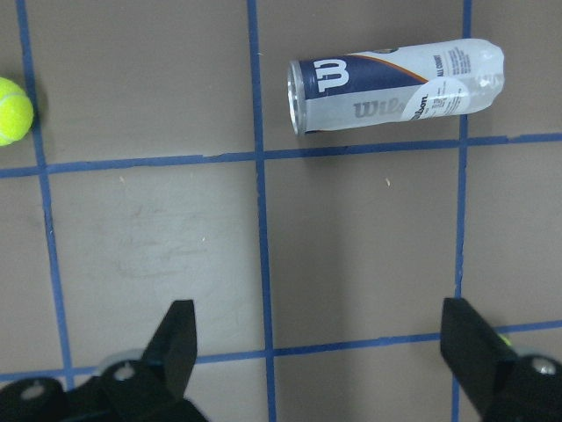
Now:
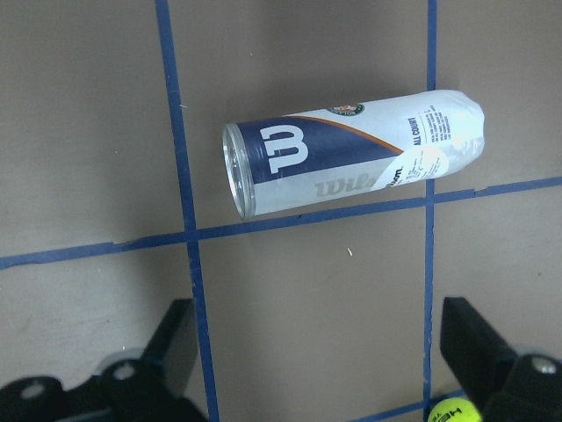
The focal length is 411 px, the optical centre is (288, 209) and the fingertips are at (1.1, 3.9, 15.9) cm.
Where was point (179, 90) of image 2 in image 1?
[258, 42]
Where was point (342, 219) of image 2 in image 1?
[383, 153]
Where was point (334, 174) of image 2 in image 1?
[369, 96]
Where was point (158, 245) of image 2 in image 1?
[235, 161]
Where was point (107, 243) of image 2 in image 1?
[199, 155]
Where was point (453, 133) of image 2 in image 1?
[473, 68]
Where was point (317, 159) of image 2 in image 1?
[356, 83]
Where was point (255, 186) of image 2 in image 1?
[306, 102]
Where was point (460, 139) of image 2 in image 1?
[479, 73]
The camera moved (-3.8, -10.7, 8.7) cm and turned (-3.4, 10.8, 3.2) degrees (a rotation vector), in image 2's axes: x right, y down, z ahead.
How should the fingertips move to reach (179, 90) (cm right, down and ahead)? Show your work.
Match in image 1: (258, 42)
Lens distortion: small
Corrected for the turn = (258, 42) rotated by (3.4, -10.8, -3.2) degrees = (165, 11)
Disparity in y = 11 − 90 = -79 px
Pixels from centre = 11 − 209 = -198 px
Depth = (focal length × move down − pixels from centre × move ahead) ÷ disparity = (411 × (-10.7) − (-198) × 8.7) ÷ (-79) = (-4397.7 − (-1722.6)) ÷ (-79) = -2675.1 ÷ (-79) = 33.9 cm
Right of the camera = (x − centre x) × depth ÷ focal length = (179 − 288) × 33.9 ÷ 411 = -9.0 cm
Down from the camera = (y − centre y) × depth ÷ focal length = (90 − 209) × 33.9 ÷ 411 = -9.8 cm
From the fingertips = (right, down, depth) − fingertips = (-9.0, -9.8, 33.9) − (1.1, 3.9, 15.9) = (-10.1, -13.7, 18.0) cm
If I closed now, would that point be between the fingertips? no
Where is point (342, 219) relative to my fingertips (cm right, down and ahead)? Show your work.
Match in image 1: (383, 153)
Lens distortion: small
Corrected for the turn = (383, 153) rotated by (3.4, -10.8, -3.2) degrees = (301, 127)
Disparity in y = 127 − 219 = -92 px
Pixels from centre = 127 − 209 = -82 px
Depth = (focal length × move down − pixels from centre × move ahead) ÷ disparity = (411 × (-10.7) − (-82) × 8.7) ÷ (-92) = (-4397.7 − (-713.4)) ÷ (-92) = -3684.3 ÷ (-92) = 40.0 cm
Right of the camera = (x − centre x) × depth ÷ focal length = (342 − 288) × 40.0 ÷ 411 = 5.3 cm
Down from the camera = (y − centre y) × depth ÷ focal length = (219 − 209) × 40.0 ÷ 411 = 1.0 cm
From the fingertips = (right, down, depth) − fingertips = (5.3, 1.0, 40.0) − (1.1, 3.9, 15.9) = (4.2, -2.9, 24.1) cm
If I closed now, would that point be between the fingertips? no
